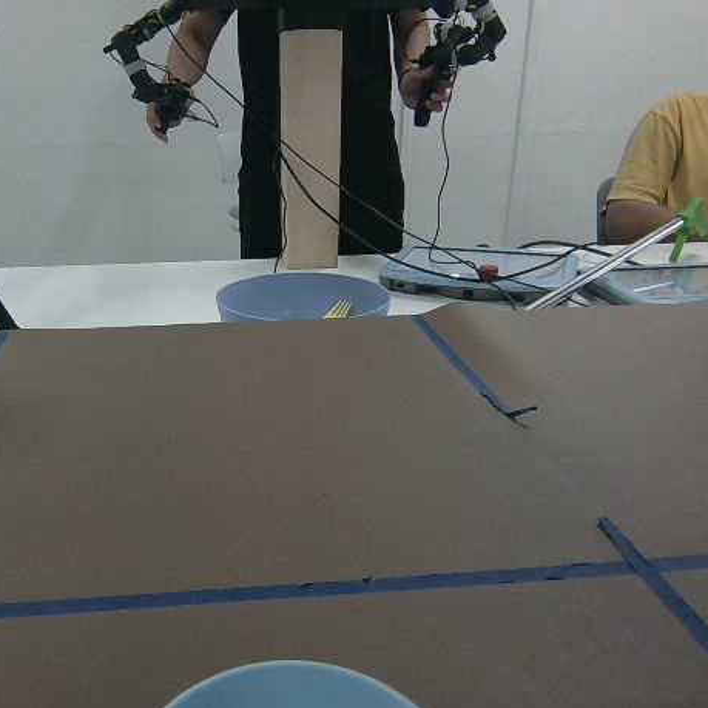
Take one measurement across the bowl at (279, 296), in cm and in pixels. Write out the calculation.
Real size ≈ 19.6 cm
Edges: (216, 299), (387, 292)
Apparent size = √((387 − 216)² + (299 − 292)²) = 171 px
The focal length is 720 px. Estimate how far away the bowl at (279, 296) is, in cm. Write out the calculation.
Depth = focal length × real size / apparent size = 720 × 19.6 / 171 = 82.5 cm
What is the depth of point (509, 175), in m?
2.552
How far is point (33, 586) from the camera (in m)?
0.343
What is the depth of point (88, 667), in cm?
29.6
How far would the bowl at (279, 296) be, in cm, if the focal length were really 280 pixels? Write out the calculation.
Depth = focal length × real size / apparent size = 280 × 19.6 / 171 = 32.1 cm
